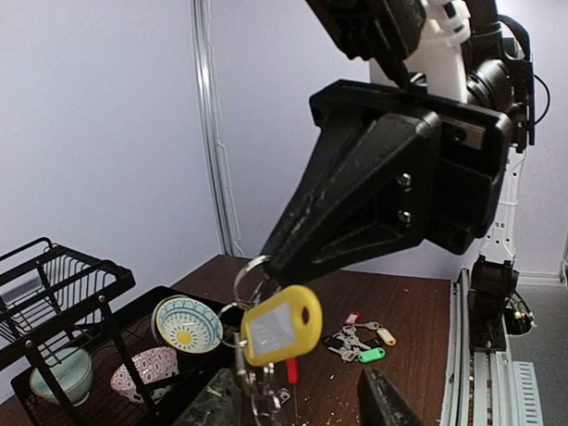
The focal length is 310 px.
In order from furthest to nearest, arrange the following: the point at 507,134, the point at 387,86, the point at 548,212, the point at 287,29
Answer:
1. the point at 287,29
2. the point at 548,212
3. the point at 387,86
4. the point at 507,134

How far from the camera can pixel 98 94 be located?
0.604m

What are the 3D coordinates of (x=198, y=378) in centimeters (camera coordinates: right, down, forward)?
(-13.0, 24.4, 40.7)

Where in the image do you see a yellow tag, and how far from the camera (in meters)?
[281, 322], 0.100 meters

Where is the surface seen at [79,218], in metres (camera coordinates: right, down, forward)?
(-0.451, 0.008, 0.585)

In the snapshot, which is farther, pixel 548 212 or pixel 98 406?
pixel 548 212

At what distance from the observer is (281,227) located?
11.8 centimetres

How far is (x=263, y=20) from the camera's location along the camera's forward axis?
0.753 metres

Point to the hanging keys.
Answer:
[259,392]

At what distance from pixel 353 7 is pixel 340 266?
0.100 meters

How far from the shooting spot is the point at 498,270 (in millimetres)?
429

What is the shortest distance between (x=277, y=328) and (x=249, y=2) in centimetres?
92.0

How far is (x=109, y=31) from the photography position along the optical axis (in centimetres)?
59.6

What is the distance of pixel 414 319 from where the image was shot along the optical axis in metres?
0.557

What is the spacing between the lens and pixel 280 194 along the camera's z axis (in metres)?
0.899

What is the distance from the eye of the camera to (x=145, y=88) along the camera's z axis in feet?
2.383

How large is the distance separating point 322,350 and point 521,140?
48.1 cm

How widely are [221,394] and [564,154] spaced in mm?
795

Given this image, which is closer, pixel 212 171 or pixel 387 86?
pixel 387 86

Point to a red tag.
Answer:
(291, 369)
